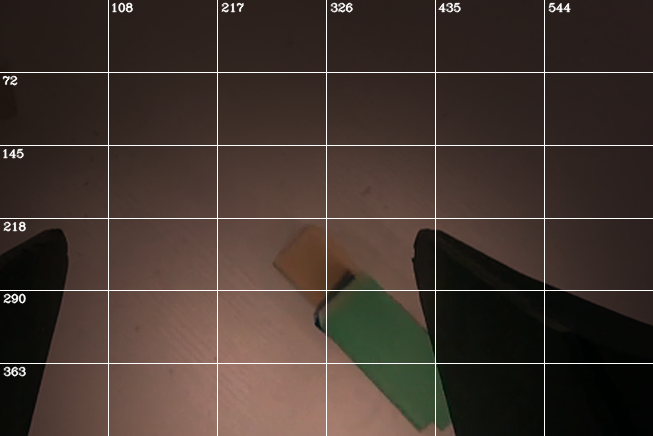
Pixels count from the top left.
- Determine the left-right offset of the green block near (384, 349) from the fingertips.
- Right 0.056 m
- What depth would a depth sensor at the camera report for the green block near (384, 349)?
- Roughly 0.230 m
